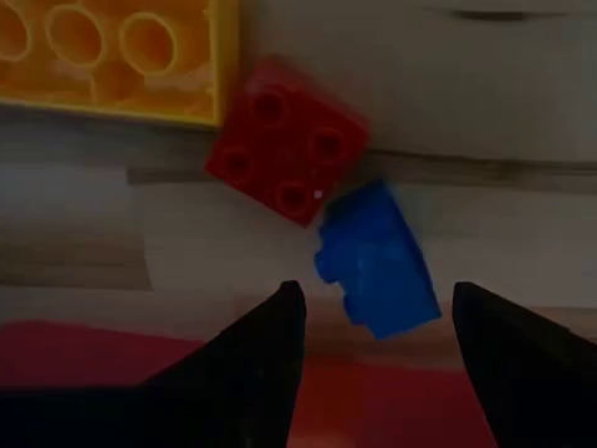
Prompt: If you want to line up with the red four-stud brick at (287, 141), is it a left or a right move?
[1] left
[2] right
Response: [1] left

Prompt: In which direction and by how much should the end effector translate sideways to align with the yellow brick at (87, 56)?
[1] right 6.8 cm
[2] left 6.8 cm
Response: [2] left 6.8 cm

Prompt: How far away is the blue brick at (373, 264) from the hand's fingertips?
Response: 1.4 cm

